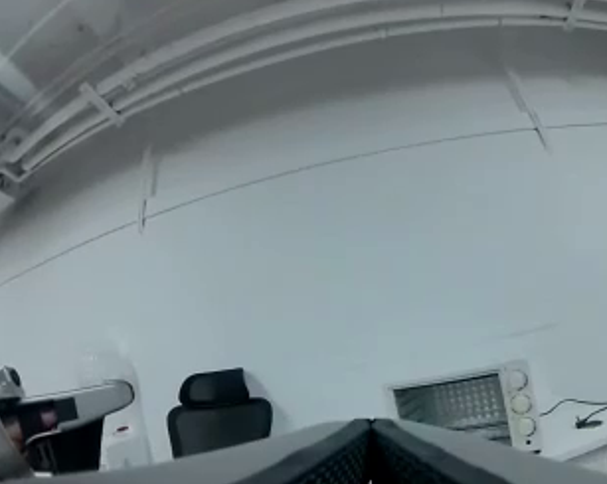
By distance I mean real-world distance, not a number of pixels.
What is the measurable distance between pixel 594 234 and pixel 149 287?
8.176 feet

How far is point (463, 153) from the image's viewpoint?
142.2 centimetres

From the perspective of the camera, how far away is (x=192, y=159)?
2026mm

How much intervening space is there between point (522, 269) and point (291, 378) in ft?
3.959

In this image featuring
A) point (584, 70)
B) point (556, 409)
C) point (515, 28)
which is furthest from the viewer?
point (515, 28)

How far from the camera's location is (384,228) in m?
1.416

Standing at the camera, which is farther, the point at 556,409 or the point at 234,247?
the point at 234,247

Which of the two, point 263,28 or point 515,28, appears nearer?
point 263,28

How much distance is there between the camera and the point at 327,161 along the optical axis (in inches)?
65.50

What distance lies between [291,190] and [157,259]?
36.51 inches

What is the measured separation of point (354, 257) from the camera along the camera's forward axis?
141.3 cm

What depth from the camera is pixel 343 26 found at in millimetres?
1443

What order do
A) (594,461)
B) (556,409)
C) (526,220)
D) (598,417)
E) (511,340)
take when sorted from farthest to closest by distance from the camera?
(526,220)
(511,340)
(556,409)
(598,417)
(594,461)

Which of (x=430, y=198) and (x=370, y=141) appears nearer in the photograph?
(x=430, y=198)

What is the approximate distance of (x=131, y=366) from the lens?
1.641m

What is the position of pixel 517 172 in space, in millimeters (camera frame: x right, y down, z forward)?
(1084, -395, 1288)

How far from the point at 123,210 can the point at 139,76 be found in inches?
35.42

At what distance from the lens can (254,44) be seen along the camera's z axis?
61.36 inches

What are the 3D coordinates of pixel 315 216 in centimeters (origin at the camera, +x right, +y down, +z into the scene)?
(5.9, -13.4, 156.0)

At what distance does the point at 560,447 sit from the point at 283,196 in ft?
5.284

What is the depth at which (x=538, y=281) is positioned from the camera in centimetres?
107.9

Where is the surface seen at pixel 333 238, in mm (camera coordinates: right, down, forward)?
(145, -21, 1485)

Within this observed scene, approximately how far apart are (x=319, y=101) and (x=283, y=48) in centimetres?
39.9
